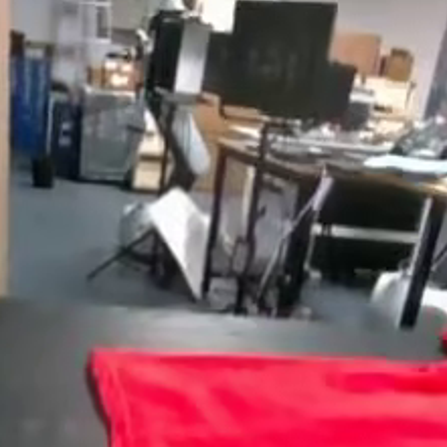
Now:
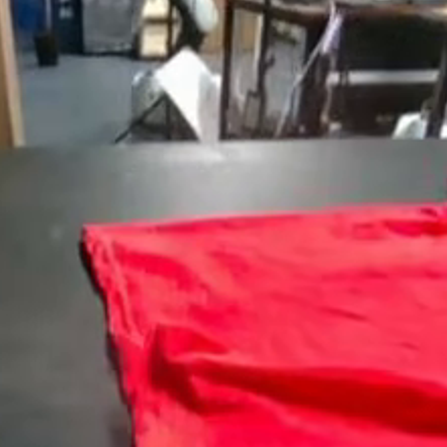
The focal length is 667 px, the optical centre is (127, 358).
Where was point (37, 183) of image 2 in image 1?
[14, 350]
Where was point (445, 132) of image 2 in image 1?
[427, 295]
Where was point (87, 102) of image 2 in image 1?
[77, 225]
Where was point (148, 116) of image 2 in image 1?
[136, 246]
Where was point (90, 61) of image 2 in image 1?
[83, 187]
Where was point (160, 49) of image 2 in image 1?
[152, 184]
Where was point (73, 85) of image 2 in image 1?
[65, 209]
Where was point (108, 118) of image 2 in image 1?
[95, 243]
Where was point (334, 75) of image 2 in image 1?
[318, 227]
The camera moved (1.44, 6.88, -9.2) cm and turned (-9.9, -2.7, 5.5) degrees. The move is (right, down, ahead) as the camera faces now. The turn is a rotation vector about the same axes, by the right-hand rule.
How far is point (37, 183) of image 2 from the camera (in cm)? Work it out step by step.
Match in image 1: (14, 350)
Lens distortion: small
With the camera's turn undone = (14, 350) rotated by (9.9, 2.7, -5.5) degrees = (39, 244)
Disparity in y = 244 − 183 = 61 px
Pixels from centre = 244 − 358 = -114 px
Depth = (focal length × move down − pixels from centre × move ahead) / disparity = (667 × 6.88 − (-114) × (-9.2)) / 61 = (4588.96 − 1048.8) / 61 = 3540.16 / 61 = 58.0 cm
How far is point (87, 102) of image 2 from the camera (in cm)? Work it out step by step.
Match in image 1: (77, 225)
Lens distortion: small
With the camera's turn undone = (77, 225) rotated by (9.9, 2.7, -5.5) degrees = (88, 105)
Disparity in y = 105 − 102 = 3 px, too small to triangulate
Estimated depth ≈ 453.5 cm
